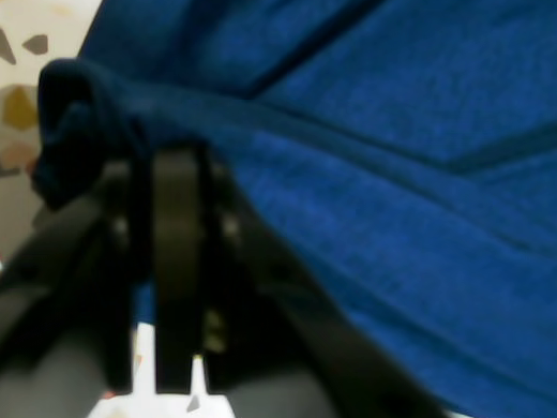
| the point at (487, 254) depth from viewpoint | 25 cm. |
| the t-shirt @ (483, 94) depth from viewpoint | 26 cm. |
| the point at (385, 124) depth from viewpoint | 23 cm. |
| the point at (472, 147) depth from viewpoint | 25 cm. |
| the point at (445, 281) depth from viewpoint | 24 cm. |
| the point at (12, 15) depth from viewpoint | 17 cm. |
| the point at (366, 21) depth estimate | 22 cm. |
